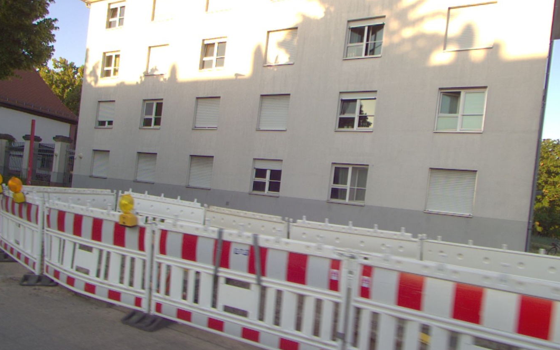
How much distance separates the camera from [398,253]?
19.8 ft

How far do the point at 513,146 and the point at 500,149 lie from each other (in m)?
0.37

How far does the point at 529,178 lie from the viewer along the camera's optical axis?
1274cm

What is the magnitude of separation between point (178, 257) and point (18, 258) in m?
3.49

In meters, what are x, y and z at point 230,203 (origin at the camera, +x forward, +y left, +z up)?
(18.58, 2.21, -1.24)

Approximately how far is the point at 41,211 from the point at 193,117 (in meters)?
15.2

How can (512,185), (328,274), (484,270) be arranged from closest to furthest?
(328,274)
(484,270)
(512,185)

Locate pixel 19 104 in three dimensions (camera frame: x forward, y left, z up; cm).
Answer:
(3839, 2343, 600)

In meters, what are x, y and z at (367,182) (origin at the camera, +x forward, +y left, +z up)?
(15.51, -3.30, -0.30)

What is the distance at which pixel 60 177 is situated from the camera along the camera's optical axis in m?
25.7

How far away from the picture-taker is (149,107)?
73.1 feet

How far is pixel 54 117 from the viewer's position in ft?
135

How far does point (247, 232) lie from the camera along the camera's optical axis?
7.55 m

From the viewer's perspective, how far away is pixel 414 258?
5.93 meters

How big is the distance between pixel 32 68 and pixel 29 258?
22.9 ft

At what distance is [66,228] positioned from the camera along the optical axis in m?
5.16

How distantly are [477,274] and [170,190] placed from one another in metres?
17.2

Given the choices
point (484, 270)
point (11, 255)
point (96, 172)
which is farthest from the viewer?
point (96, 172)

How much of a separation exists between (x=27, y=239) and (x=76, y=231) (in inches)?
50.9

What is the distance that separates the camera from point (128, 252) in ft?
14.7

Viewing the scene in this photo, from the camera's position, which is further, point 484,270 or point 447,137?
point 447,137

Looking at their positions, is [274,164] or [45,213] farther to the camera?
[274,164]

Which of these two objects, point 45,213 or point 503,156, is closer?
point 45,213
